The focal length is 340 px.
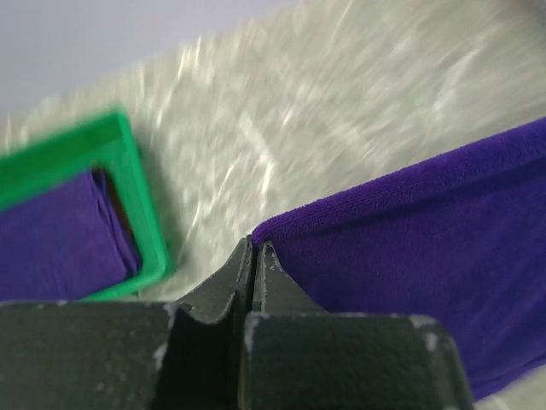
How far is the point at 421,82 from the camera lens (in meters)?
0.47

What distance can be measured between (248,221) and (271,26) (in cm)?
33.0

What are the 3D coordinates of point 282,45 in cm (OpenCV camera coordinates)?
(1.7, -25.3, 52.1)

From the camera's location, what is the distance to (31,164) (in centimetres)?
45.9

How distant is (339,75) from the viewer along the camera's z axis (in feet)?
1.61

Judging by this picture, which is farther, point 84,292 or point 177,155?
point 177,155

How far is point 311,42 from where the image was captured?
1.697 ft

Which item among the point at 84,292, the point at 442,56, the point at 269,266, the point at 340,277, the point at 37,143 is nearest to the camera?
the point at 269,266

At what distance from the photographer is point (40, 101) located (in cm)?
53.1

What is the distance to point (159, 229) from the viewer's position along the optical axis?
38.1 centimetres

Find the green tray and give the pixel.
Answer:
[141, 205]

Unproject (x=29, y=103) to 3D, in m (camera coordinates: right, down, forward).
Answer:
(-0.388, -0.165, 0.529)

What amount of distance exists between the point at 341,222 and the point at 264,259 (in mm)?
48

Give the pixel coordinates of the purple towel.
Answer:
[409, 231]

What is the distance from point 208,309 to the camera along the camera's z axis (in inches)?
2.92

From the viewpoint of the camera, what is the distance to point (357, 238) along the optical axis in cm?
15.7

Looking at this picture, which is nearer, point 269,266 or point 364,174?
point 269,266

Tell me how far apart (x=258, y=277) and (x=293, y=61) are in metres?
0.47

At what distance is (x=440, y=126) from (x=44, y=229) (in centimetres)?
53.9
